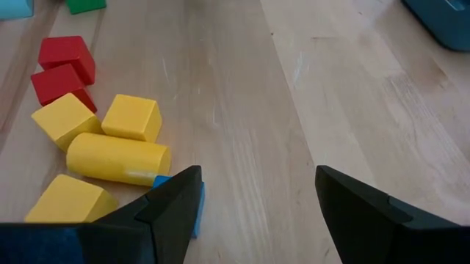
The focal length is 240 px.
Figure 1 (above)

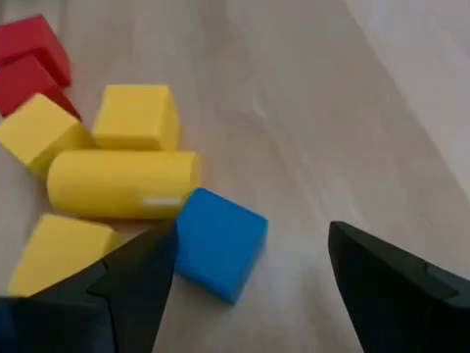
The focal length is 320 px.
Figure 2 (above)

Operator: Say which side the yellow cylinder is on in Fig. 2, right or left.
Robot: left
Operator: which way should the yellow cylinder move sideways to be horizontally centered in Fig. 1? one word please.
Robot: right
